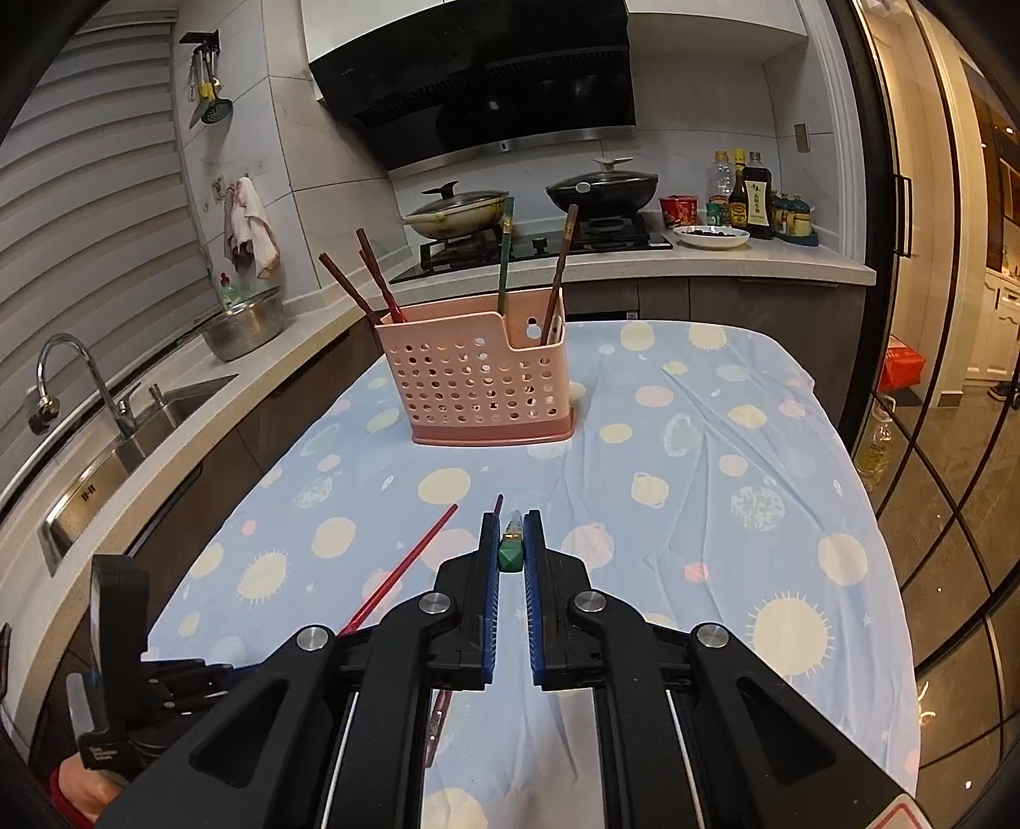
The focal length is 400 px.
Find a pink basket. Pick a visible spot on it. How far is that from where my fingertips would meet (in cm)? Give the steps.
Where the fingertips would meet: at (515, 537), depth: about 12.9 cm
Pink basket: at (472, 378), depth: about 38.1 cm
Ahead = object depth - fingertip depth = 38.1 - 12.9 = 25.2 cm
Right of the fingertips: about -4.0 cm
Down from the fingertips: about -8.5 cm
Total distance = sqrt(ahead^2 + right^2 + down^2) = sqrt(25.2^2 + (-4.0)^2 + (-8.5)^2) = 26.9 cm
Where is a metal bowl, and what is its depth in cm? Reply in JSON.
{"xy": [235, 332], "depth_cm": 75.9}
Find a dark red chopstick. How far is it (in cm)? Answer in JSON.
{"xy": [384, 588], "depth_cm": 28.8}
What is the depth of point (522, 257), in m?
0.916
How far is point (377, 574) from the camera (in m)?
0.301
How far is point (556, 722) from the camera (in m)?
0.186
